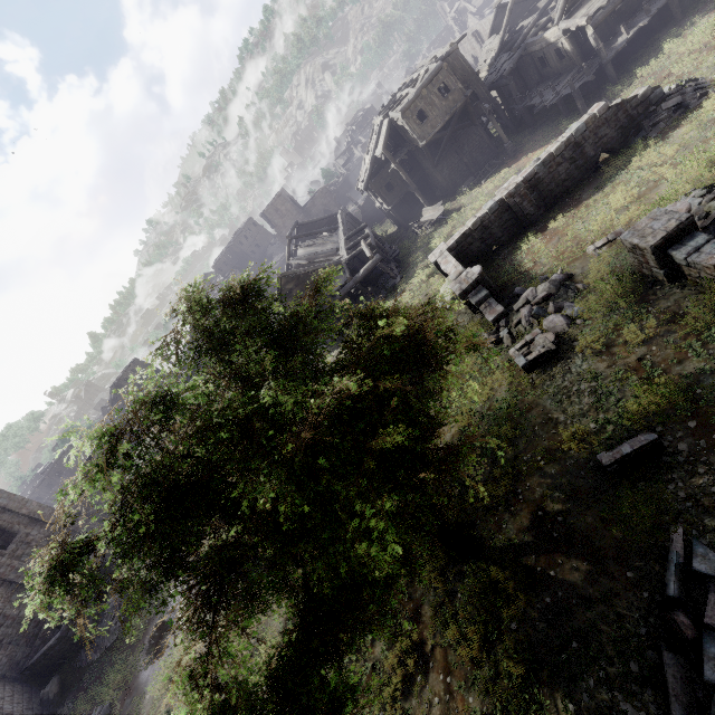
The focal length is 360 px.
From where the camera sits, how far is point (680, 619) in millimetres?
6152

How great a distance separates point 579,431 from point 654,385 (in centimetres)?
225

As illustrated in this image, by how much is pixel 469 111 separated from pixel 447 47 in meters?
5.17

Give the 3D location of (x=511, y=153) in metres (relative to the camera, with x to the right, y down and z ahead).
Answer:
(12.41, -16.48, 28.89)

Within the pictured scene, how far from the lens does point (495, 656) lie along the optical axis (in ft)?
26.5

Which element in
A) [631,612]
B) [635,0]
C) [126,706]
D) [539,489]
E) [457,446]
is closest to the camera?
[457,446]

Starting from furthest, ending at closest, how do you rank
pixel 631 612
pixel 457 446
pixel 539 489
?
pixel 539 489
pixel 631 612
pixel 457 446

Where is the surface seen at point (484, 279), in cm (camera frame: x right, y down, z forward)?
(601, -368, 1694)

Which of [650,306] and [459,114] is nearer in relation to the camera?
[650,306]

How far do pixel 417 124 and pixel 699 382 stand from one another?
2801 centimetres

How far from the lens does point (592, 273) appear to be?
13.8 metres

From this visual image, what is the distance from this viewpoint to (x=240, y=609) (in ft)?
17.2

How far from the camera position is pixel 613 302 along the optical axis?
12.3 meters

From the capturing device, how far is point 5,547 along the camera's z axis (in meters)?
29.9

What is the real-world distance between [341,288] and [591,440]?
21.8 m

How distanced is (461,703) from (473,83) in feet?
126

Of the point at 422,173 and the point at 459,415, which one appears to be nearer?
the point at 459,415

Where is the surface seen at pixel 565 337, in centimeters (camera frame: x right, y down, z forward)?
(749, -70, 1285)

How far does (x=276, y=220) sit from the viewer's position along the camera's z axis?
2314 inches

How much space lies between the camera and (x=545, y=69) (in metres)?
28.3

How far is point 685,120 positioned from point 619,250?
27.9 feet

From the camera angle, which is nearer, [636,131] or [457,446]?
[457,446]

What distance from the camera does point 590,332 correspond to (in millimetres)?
12250
